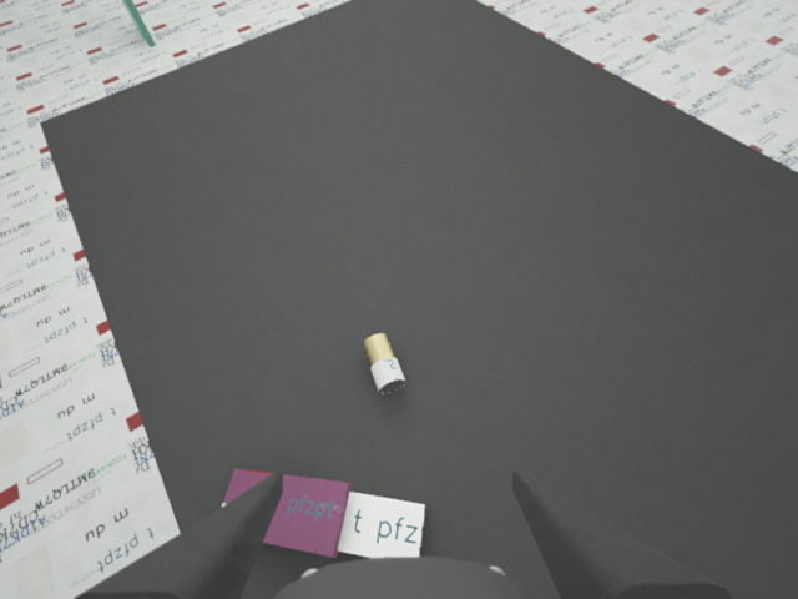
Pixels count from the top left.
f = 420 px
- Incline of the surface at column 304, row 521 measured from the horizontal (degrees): 19
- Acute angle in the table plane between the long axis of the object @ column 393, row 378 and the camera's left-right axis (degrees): 70
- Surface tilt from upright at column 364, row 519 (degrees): 90
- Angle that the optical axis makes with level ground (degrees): 58
